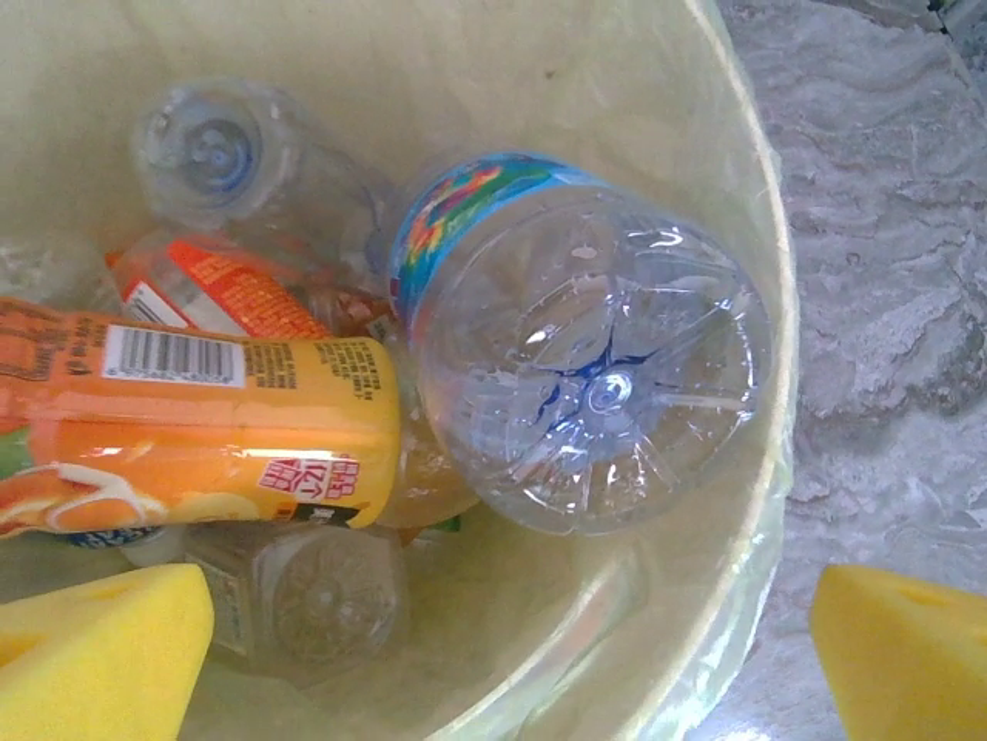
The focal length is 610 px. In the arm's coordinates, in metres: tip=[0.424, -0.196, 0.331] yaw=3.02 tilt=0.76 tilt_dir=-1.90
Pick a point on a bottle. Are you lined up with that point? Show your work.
Bottle: pixel (588, 340)
Spot straight below the gripper: (416, 568)
Gap right in the picture ≈ 0.021 m
Gap up in the picture ≈ 0.051 m
Picture right, in the arm's axes = (cos(yaw), sin(yaw)) = (cos(3.02), sin(3.02)) = (-0.993, 0.121)
Picture up, in the arm's axes = (-sin(yaw), cos(yaw)) = (-0.121, -0.993)
Move = gap right · picture right + gap up · picture up = 0.021 · (-0.993, 0.121) + 0.051 · (-0.121, -0.993) = (-0.027, -0.048) m
Target = tip + move = (0.424, -0.196) + (-0.027, -0.048) = (0.397, -0.244) m
Distance to move = √((-0.027)² + (-0.048)²) = 0.055 m
Lined up (within 0.02 m)? 0.055 ≥ 0.02, so no
